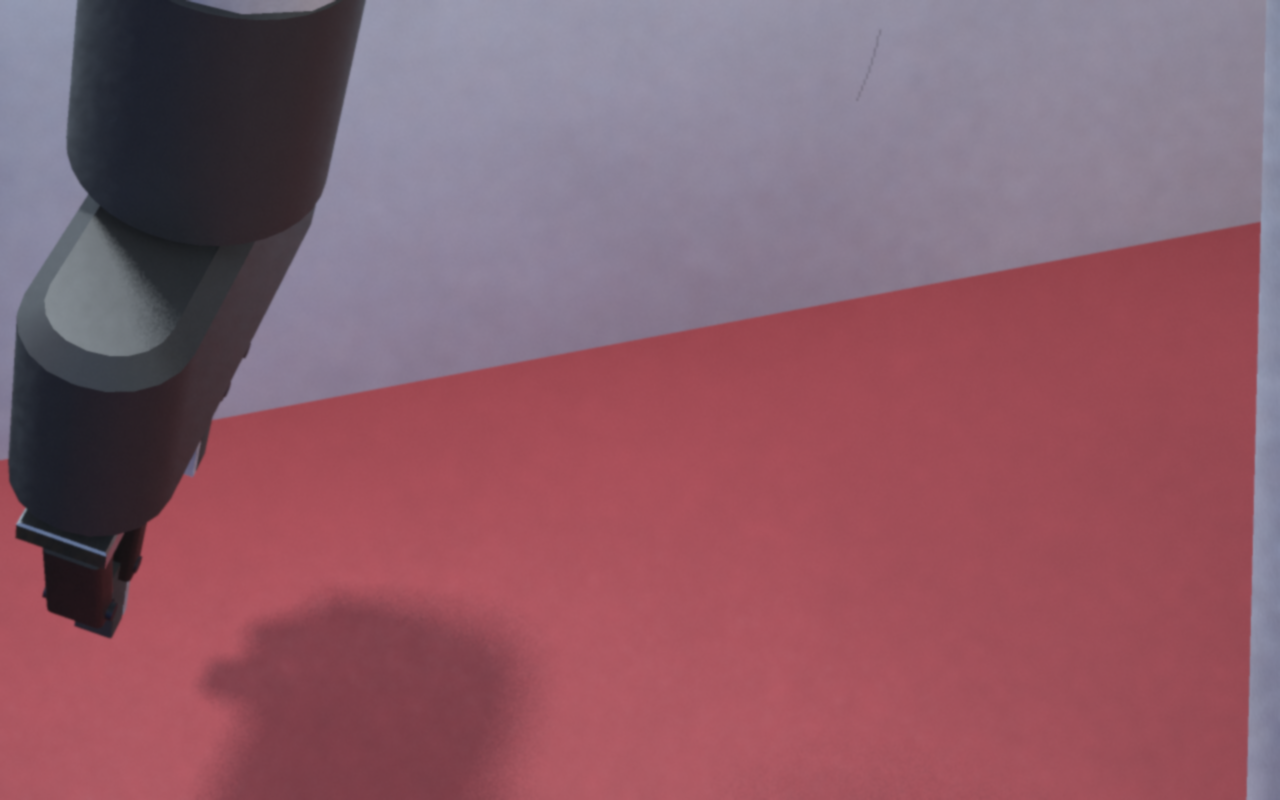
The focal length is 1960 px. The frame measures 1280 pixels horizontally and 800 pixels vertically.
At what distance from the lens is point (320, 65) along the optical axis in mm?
380

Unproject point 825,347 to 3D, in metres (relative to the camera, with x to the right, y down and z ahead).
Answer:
(0.066, -0.019, 0.699)

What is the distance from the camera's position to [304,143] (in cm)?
39.5

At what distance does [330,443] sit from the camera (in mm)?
671

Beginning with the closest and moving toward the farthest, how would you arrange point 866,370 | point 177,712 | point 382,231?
point 177,712 → point 382,231 → point 866,370

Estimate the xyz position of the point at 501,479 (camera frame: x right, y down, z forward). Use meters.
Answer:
(-0.046, 0.027, 0.656)

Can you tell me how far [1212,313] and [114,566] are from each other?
411 mm

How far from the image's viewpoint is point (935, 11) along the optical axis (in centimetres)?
64.1

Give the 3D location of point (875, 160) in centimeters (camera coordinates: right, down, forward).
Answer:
(8.1, -8.3, 67.7)

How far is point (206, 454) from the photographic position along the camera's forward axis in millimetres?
669

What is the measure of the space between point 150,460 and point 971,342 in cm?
36.6

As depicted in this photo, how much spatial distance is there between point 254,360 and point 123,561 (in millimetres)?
201

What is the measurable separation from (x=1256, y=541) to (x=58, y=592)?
303 mm

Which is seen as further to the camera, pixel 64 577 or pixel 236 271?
pixel 64 577

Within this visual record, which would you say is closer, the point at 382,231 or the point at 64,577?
the point at 64,577

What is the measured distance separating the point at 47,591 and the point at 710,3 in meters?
0.282

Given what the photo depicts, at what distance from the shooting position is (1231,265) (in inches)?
28.54

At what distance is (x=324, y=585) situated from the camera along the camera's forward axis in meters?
0.624

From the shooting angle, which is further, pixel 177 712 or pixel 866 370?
pixel 866 370

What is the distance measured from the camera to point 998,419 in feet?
2.197

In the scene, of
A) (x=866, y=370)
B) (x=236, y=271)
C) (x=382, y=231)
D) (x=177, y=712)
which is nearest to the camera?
(x=236, y=271)

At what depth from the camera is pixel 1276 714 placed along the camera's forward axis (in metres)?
0.248

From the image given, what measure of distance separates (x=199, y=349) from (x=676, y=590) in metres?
0.252
